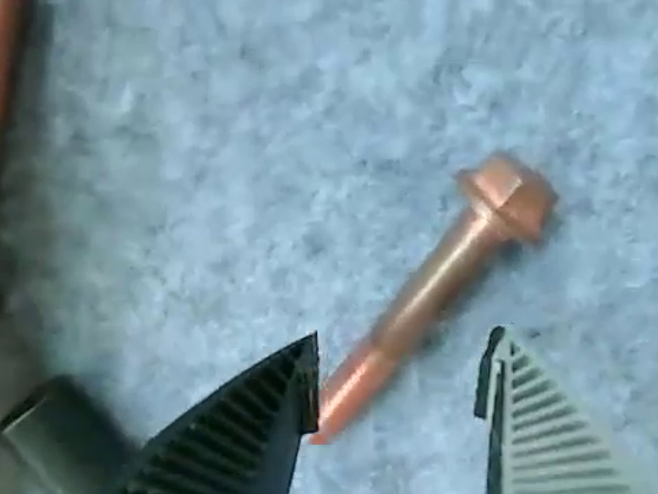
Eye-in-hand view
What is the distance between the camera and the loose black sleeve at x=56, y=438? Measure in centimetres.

14.7 cm.

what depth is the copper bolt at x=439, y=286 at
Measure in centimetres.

12.9 cm.

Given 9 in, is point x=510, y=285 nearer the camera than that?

Yes.

